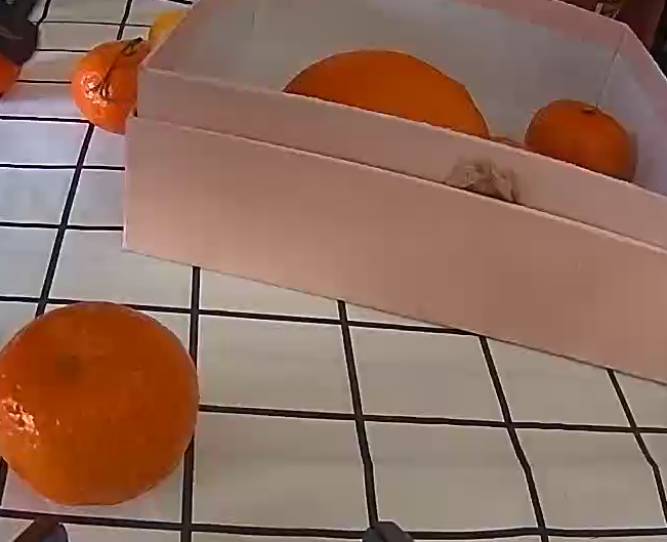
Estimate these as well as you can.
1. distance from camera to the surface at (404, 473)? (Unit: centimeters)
~20.1 cm
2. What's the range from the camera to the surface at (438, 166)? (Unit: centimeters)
~21.9 cm
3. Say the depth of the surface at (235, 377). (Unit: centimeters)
~21.6 cm
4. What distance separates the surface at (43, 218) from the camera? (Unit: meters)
~0.255 m
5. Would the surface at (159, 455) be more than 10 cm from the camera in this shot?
Yes
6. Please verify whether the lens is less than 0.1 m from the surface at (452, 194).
No
